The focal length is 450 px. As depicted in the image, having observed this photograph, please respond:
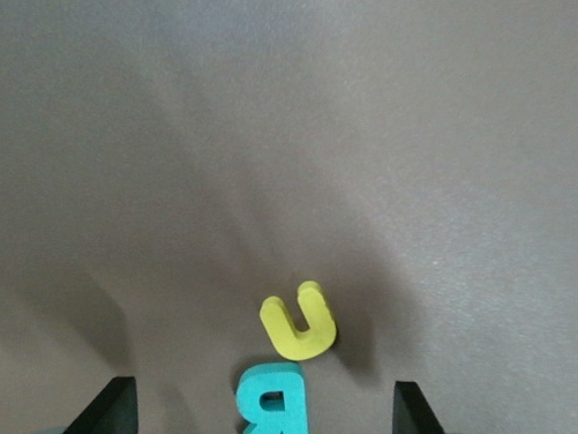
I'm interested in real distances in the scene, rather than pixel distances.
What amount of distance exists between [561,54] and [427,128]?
0.158ft

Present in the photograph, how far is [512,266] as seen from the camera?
0.15 metres

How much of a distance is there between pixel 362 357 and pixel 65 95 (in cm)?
13.9

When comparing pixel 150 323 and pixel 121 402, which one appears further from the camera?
pixel 150 323

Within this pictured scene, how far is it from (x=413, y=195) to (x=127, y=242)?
0.10 m

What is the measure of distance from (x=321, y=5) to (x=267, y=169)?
0.06 metres

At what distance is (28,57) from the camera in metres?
0.15

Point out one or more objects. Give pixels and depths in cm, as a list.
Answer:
- teal letter (270, 411): 16.0 cm

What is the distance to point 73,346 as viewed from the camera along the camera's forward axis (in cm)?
16.7

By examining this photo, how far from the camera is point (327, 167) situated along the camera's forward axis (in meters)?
0.15

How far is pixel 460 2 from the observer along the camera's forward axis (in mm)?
144

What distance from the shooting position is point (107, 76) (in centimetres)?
15.2

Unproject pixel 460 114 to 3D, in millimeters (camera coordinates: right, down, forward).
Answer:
(57, -34, 149)

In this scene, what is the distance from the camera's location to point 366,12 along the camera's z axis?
0.15 m

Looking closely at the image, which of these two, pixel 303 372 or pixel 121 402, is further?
pixel 303 372

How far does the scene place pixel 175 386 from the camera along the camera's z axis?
168 mm

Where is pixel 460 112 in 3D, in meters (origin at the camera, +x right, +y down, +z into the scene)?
(0.057, -0.035, 0.149)
